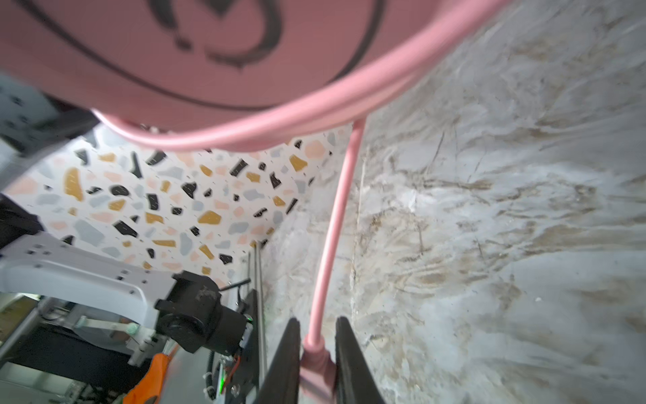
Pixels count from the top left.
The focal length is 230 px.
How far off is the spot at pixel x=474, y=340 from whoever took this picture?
Around 15.8 cm
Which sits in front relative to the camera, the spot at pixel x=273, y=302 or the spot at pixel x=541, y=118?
The spot at pixel x=541, y=118
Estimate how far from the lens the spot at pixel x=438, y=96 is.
Around 37.3 cm
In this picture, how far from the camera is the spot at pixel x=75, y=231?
Around 58.0 cm
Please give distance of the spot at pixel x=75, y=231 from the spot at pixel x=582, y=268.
Around 90.0 cm
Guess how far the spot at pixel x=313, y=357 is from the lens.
Around 8.3 cm
